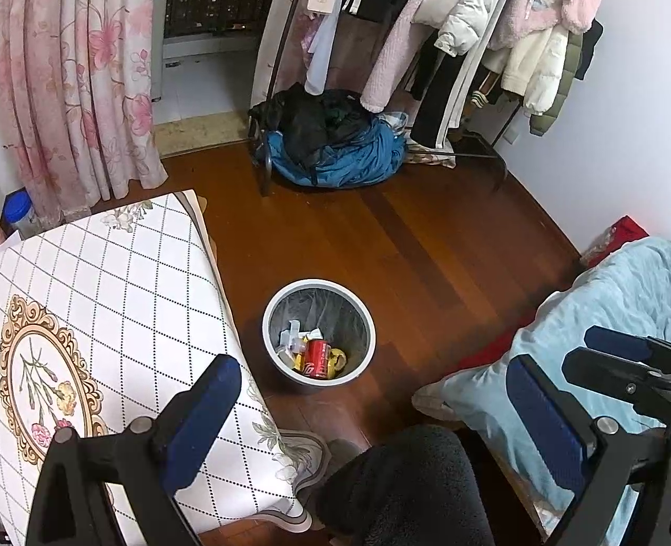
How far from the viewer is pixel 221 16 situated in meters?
1.783

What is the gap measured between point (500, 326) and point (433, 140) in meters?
0.778

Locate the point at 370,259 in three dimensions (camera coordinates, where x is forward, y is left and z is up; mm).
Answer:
(1147, -127, 47)

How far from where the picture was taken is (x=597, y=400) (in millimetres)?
395

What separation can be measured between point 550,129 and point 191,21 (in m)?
2.597

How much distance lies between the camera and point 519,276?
1.307 m

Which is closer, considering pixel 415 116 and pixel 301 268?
pixel 301 268

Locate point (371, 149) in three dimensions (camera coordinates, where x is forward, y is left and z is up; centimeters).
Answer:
(117.9, -13.3, 47.8)

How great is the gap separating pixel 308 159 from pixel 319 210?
216 millimetres

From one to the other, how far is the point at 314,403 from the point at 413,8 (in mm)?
1213

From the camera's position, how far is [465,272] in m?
1.227

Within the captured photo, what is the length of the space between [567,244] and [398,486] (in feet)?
5.844

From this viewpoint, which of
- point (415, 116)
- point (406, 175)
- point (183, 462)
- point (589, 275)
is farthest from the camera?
point (406, 175)

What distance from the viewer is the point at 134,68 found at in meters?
0.705

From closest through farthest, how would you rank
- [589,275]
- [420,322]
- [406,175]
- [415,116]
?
[589,275]
[420,322]
[415,116]
[406,175]

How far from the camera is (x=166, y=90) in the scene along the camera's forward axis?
149.8 centimetres

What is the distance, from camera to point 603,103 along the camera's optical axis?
1054 millimetres

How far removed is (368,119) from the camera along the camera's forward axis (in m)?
1.133

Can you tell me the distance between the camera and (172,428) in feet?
0.237

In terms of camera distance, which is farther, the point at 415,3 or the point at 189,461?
the point at 415,3

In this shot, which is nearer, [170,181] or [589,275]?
[589,275]

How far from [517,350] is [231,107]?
5.561 feet

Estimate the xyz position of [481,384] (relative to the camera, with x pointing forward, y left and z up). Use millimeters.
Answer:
(460, -232, -183)
